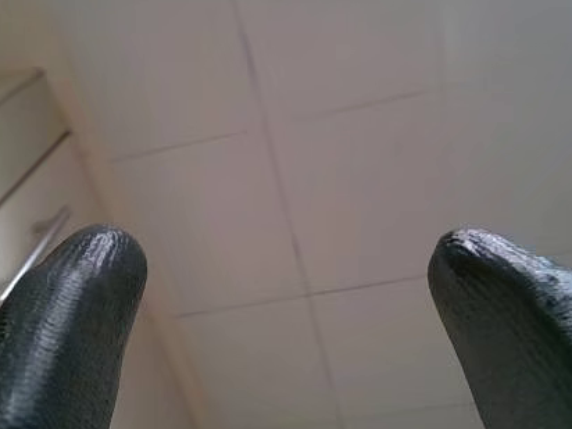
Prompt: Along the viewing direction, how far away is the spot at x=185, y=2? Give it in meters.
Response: 0.547 meters.

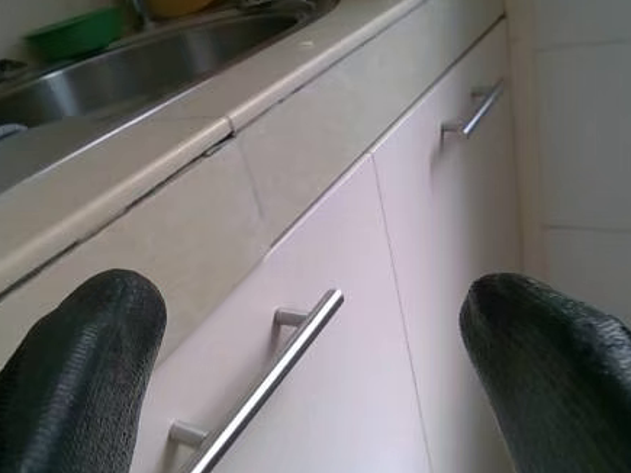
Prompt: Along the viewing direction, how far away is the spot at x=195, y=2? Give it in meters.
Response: 0.815 meters.

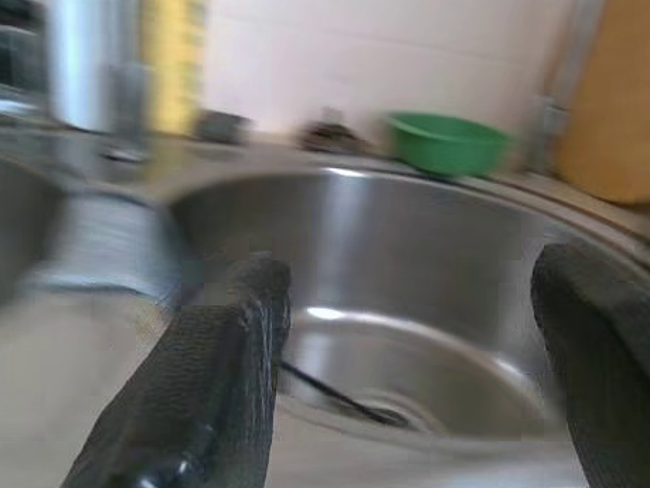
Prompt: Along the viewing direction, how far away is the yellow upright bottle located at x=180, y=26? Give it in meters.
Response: 0.507 meters.

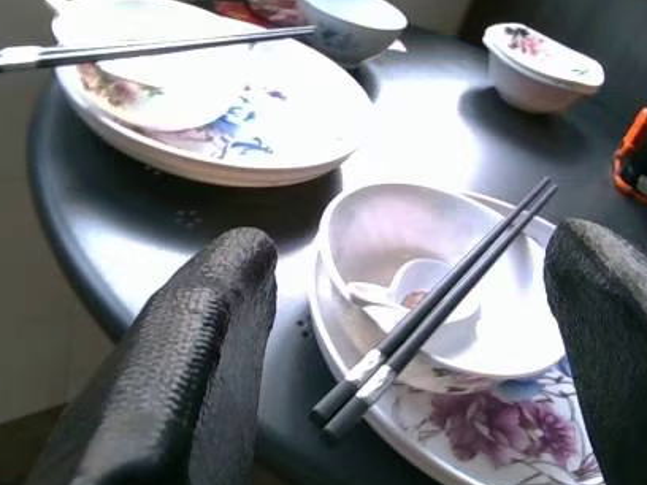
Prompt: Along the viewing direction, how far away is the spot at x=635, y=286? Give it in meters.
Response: 0.074 meters.

